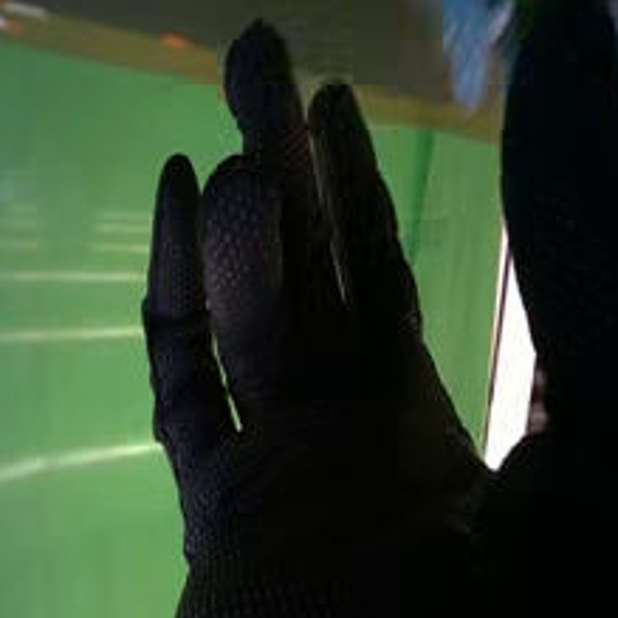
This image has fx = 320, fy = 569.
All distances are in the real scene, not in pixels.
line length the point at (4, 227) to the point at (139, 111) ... 28.9 centimetres.
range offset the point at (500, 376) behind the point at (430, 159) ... 26.1 centimetres.
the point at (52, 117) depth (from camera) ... 63.0 centimetres.
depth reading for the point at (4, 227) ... 63.3 centimetres.
